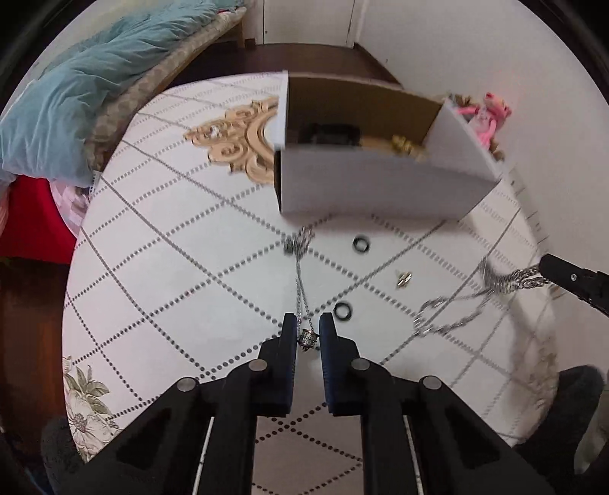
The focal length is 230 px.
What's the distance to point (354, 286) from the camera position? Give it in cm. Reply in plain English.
Relative to the camera, point (354, 286) sits at a depth of 17 centimetres.
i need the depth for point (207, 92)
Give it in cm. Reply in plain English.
The range from the camera to point (207, 92) is 27 centimetres.
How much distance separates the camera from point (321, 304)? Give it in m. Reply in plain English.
Point (321, 304) has a depth from the camera of 0.16 metres.
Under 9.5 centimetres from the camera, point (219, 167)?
Nope.
